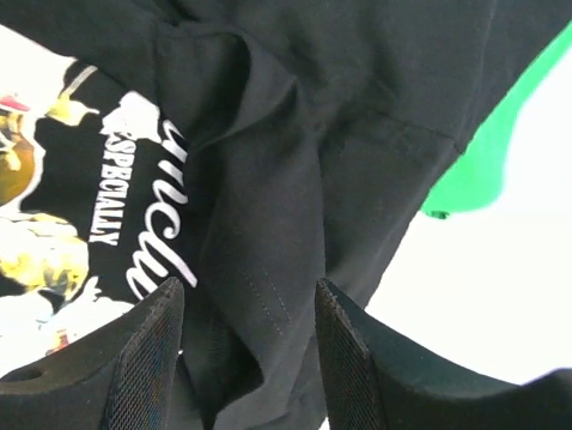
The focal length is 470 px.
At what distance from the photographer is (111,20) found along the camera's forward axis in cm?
15.4

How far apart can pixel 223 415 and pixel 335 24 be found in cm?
17.3

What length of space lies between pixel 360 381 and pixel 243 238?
0.097 m

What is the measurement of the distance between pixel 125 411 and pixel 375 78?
159mm

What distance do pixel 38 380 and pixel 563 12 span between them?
0.274 m

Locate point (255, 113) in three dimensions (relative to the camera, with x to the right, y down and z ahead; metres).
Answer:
(-0.011, -0.037, 0.172)

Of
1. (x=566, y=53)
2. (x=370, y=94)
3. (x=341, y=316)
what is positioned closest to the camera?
(x=341, y=316)

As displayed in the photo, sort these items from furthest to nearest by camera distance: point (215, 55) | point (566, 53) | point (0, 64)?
point (566, 53)
point (215, 55)
point (0, 64)

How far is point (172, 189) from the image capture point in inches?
7.72

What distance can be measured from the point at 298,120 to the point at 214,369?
118mm

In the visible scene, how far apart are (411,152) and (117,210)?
127mm

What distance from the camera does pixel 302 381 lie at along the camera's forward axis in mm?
253

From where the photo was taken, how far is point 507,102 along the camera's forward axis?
13.45 inches

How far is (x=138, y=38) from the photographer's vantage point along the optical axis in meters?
0.159

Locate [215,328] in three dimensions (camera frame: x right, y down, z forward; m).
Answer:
(-0.032, 0.051, 0.209)

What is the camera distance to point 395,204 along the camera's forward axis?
218mm

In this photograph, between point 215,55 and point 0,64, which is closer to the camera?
point 0,64

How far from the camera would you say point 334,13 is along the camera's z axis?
0.569 feet

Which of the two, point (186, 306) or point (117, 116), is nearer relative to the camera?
point (117, 116)

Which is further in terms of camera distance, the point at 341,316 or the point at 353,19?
the point at 353,19

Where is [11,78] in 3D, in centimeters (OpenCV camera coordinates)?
(-8.6, -4.3, 14.2)

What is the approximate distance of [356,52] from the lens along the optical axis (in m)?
0.185

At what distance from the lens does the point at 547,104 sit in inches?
14.56
